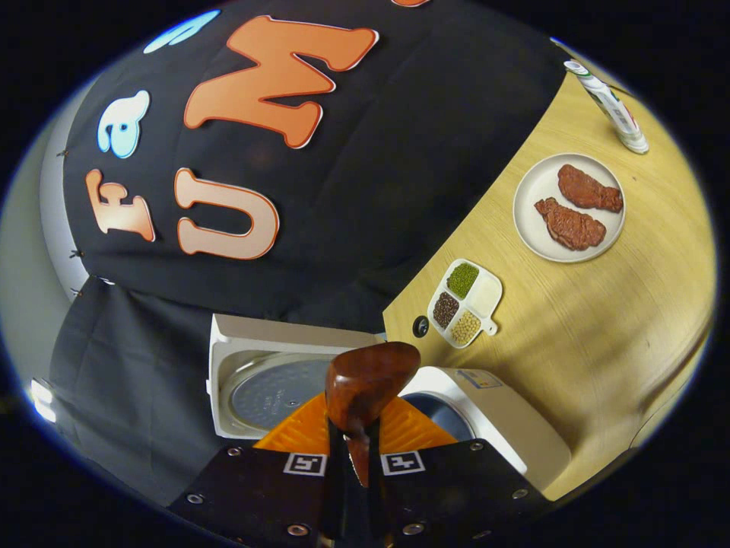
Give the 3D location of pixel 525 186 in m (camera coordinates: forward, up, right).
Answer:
(0.344, 0.181, 0.294)

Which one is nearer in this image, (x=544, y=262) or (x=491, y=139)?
(x=544, y=262)

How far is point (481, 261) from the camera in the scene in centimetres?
46.6

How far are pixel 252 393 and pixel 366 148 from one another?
51.4cm

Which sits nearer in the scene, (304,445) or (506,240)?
(304,445)

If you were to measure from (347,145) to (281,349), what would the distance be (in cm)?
44.8

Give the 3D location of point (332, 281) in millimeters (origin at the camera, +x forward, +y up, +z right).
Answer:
(685, -26, -91)

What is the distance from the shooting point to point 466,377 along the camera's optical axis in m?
0.257

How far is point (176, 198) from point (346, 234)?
44.9 cm

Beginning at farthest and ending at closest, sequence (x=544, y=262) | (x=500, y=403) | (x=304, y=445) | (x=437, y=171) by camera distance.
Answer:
(x=437, y=171) → (x=544, y=262) → (x=500, y=403) → (x=304, y=445)

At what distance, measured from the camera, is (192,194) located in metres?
0.436

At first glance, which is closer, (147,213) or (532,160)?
(532,160)

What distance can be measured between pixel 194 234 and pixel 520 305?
0.731 metres

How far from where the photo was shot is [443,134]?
0.421 metres

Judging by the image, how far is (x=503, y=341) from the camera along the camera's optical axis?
355 mm

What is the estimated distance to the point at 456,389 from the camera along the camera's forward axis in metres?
0.226

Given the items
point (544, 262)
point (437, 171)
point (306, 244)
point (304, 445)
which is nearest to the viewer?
point (304, 445)

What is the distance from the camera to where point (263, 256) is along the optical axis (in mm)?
592

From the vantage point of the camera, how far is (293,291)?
2.229 ft

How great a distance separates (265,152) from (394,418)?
1.738ft

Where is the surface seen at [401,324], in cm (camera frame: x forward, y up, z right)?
(69.0, -16.6, 10.8)

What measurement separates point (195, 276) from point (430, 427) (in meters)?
0.716

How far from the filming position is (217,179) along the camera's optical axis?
1.412ft
